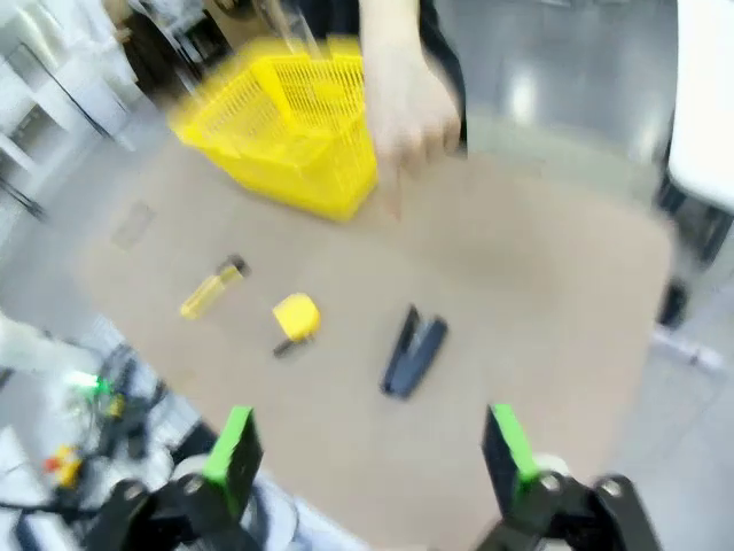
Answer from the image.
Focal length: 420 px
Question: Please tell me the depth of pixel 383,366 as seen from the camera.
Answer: 54.3 centimeters.

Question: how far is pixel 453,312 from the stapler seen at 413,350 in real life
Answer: 8.1 centimeters.

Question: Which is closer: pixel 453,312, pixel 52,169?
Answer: Pixel 453,312.

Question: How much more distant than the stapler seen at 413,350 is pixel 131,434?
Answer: 25.6 centimeters.

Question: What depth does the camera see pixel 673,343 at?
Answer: 115.7 centimeters.

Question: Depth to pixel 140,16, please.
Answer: 167.3 centimeters.

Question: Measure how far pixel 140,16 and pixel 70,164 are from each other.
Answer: 243.1 centimeters.

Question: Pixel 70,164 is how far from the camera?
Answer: 331.8 centimeters.

